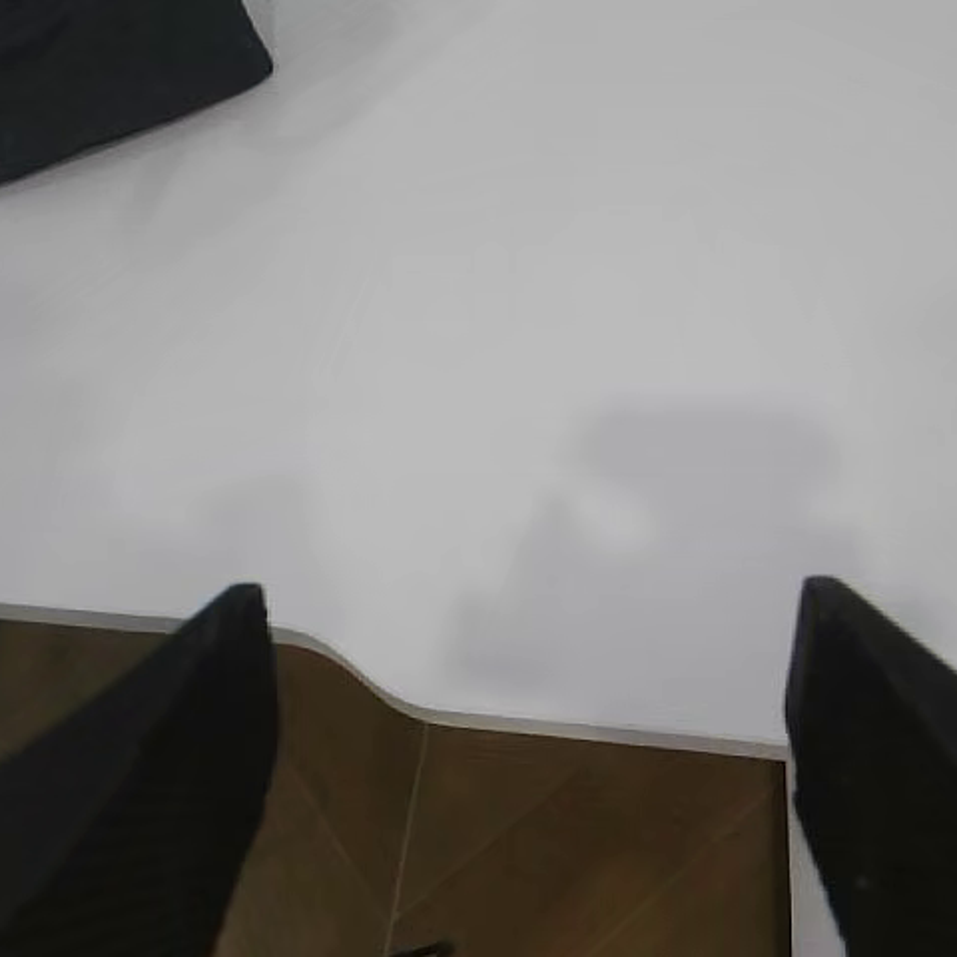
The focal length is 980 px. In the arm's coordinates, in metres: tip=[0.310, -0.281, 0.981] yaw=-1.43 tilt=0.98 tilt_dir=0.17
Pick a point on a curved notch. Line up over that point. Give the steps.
Curved notch: at (363, 676)
Spot straight below the gripper: (548, 895)
Offset right in the image ≈ -0.065 m
Offset up in the image ≈ 0.075 m
Image right, in the arm's axes = (cos(yaw), sin(yaw)) = (cos(-1.43), sin(-1.43)) = (0.140, -0.990)
Image up, in the arm's axes = (-sin(yaw), cos(yaw)) = (0.990, 0.140)
Move = offset right * image right + offset up * image up = -0.065 * (0.140, -0.990) + 0.075 * (0.990, 0.140) = (0.065, 0.075) m
Goal = tip + move = (0.310, -0.281) + (0.065, 0.075) = (0.375, -0.206) m
Distance to move = sqrt(0.065^2 + 0.075^2) = 0.099 m
Lined up already (within 0.02 m)? 0.099 >= 0.02, so no
